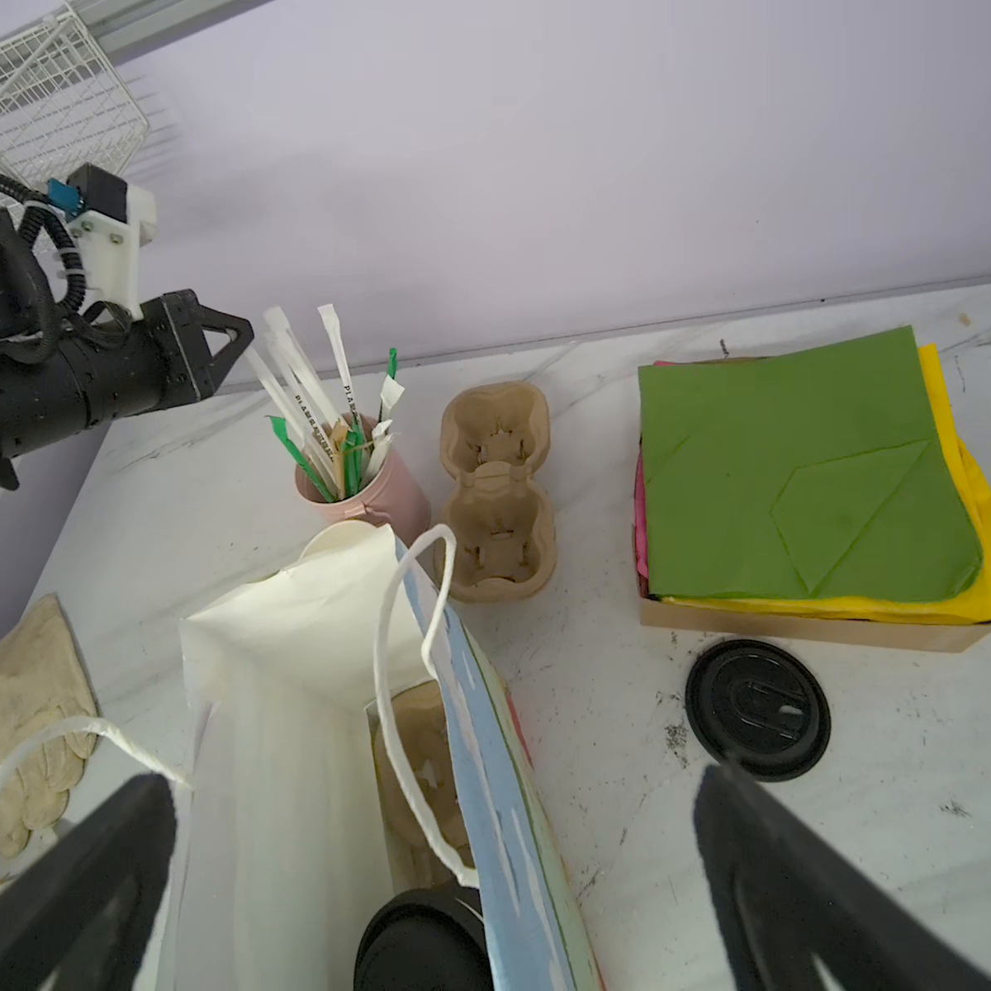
To move the view from the loose black lid at pixel 759,708 over to the pink cup at pixel 392,497, should the frame pan left or right?
Left

From the camera, which is not to the right of the other, the pink cup at pixel 392,497 or the loose black lid at pixel 759,708?
The pink cup

Sweeping a ruler's edge top-to-bottom across the picture, which object does it meet first, the loose black lid at pixel 759,708 or the pink cup at pixel 392,497?
The pink cup

Picture a shutter sliding down over the image from the top. Which gets covered first: the pink cup at pixel 392,497 or the loose black lid at pixel 759,708?
The pink cup

